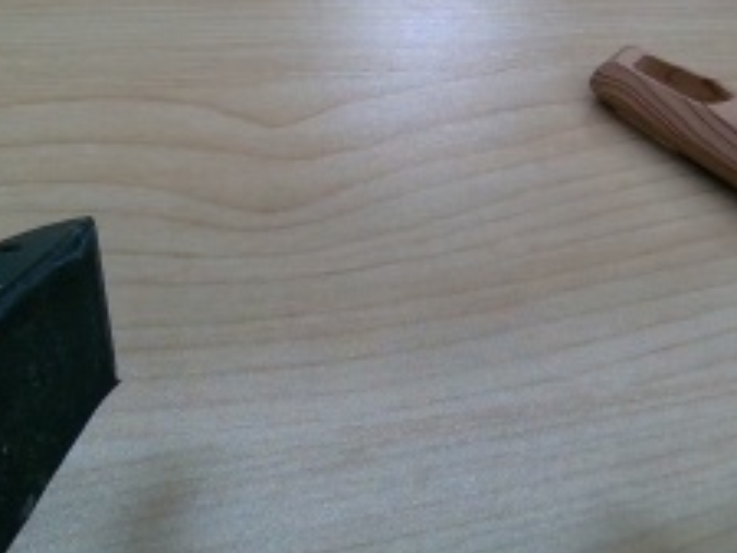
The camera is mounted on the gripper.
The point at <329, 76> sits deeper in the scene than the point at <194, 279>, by 0.034 metres.
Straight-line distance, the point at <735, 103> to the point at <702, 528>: 0.089 metres.
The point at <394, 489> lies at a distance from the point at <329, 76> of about 0.097 metres.
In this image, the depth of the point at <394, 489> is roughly 0.111 metres.
